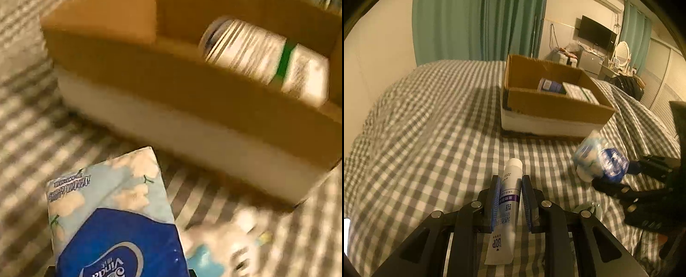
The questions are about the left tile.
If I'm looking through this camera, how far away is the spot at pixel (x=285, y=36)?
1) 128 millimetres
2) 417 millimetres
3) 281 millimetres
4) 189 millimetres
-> 3
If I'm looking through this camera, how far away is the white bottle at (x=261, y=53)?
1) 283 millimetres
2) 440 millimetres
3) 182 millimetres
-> 3
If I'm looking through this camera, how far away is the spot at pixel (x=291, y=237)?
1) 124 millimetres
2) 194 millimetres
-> 2
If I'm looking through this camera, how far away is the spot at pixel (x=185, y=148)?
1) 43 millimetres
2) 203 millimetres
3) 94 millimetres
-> 2
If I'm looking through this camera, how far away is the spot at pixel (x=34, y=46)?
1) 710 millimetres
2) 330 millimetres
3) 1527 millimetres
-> 2
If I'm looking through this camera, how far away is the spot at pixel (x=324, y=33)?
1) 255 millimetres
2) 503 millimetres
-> 1
